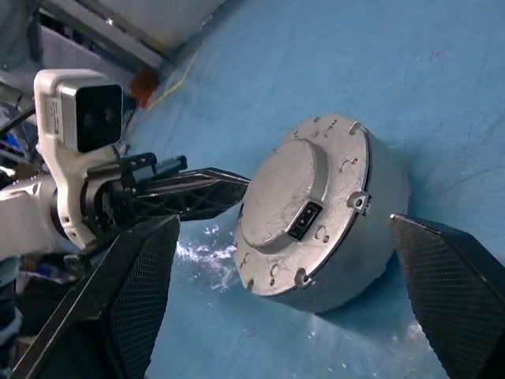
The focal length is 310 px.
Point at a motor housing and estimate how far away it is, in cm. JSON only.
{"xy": [371, 236], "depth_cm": 11.9}
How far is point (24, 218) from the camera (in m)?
0.220
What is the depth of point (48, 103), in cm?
18.2
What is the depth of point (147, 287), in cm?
7.3
